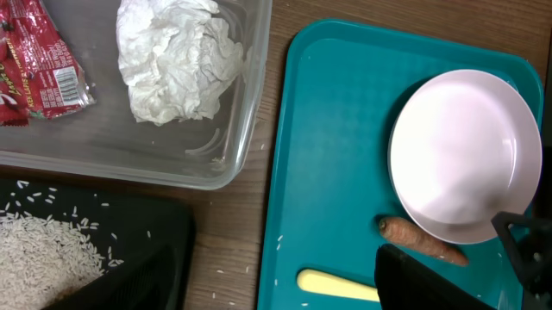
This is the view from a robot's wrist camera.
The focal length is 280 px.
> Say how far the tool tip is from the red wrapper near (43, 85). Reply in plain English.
The straight-line distance between the gripper tips and the red wrapper near (43, 85) is 0.266 m.
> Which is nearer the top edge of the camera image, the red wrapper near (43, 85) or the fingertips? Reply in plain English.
The red wrapper near (43, 85) is closer to the top edge than the fingertips.
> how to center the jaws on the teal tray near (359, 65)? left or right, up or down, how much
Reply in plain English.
Centering the claw on the teal tray near (359, 65) means moving it 0.088 m right and 0.027 m up.
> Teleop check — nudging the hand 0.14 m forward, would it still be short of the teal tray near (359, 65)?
Yes.
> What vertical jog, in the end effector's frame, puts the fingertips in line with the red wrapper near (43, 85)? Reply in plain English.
In the gripper's frame, the vertical correction needed to align with the red wrapper near (43, 85) is 0.021 m up.
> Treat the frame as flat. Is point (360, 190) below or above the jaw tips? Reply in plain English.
Point (360, 190) appears above the jaw tips in the frame.
